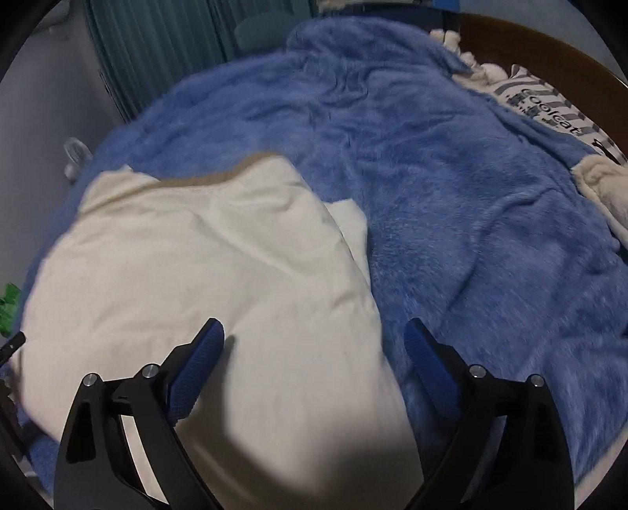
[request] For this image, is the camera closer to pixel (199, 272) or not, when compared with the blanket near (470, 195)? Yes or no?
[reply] yes
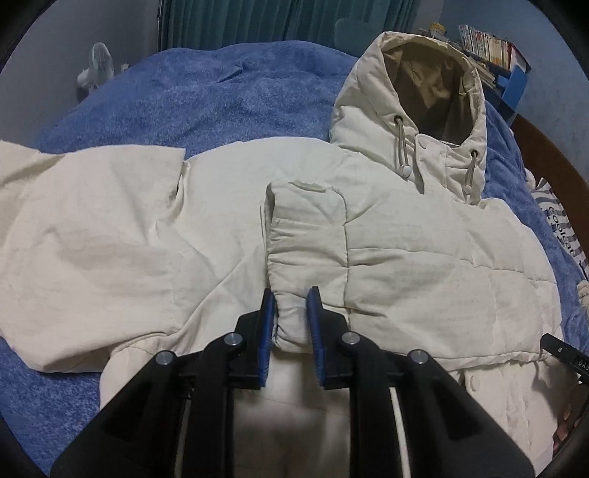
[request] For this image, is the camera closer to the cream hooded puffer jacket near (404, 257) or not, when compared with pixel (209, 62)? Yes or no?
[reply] yes
